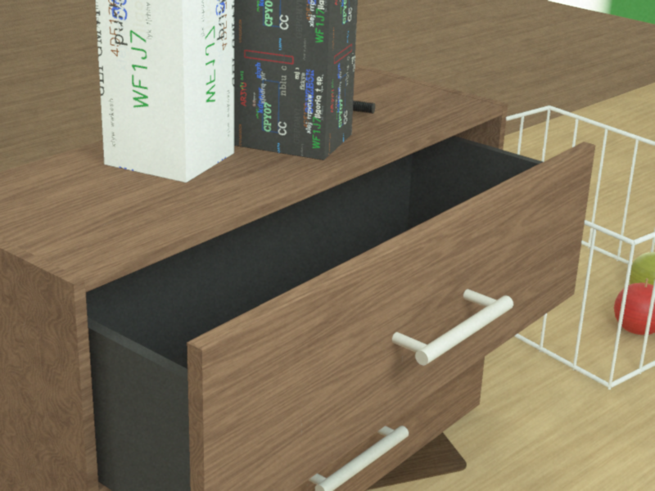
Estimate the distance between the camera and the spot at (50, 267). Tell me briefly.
Maybe 69 centimeters.
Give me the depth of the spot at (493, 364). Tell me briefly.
The depth is 123 centimeters.
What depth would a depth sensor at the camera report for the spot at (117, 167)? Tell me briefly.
About 84 centimeters from the camera.
